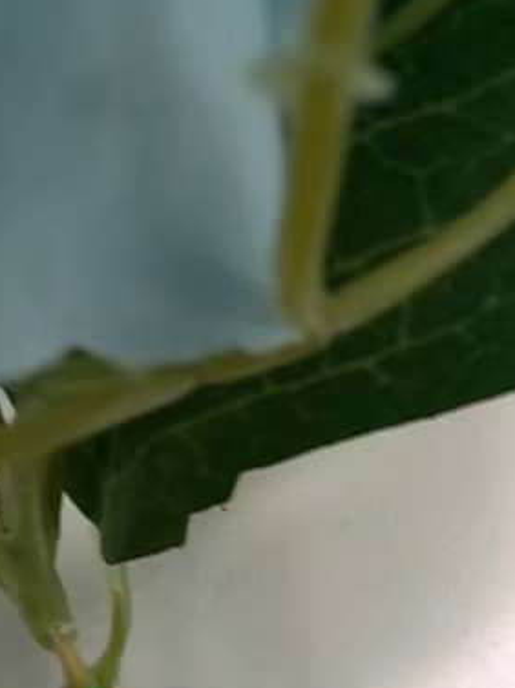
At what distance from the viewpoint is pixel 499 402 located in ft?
0.334

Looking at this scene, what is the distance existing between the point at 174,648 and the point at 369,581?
2.9cm

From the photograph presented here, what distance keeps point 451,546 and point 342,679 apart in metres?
0.026

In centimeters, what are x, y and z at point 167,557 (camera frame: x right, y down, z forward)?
(-1.2, 2.9, 9.4)

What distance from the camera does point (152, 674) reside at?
0.319 ft

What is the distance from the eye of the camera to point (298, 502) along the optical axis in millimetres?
97

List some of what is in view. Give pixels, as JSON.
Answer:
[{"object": "dark leaf", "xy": [433, 305]}]

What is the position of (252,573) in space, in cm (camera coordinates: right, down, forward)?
(-0.1, 3.2, 9.7)

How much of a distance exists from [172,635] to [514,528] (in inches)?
2.03

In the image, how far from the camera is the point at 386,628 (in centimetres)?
10.4

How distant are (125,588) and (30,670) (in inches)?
0.71

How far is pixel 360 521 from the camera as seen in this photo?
0.100 meters

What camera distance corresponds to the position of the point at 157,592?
95mm

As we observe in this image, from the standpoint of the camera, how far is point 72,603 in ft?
0.306

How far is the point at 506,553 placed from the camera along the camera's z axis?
10.7 cm
